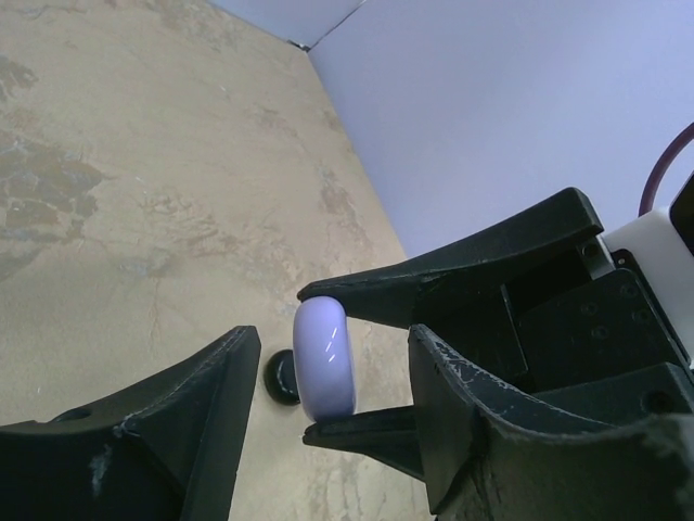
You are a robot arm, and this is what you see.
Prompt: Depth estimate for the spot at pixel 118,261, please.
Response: 302 mm

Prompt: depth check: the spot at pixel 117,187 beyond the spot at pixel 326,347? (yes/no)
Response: yes

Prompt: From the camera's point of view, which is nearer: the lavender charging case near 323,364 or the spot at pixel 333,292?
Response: the lavender charging case near 323,364

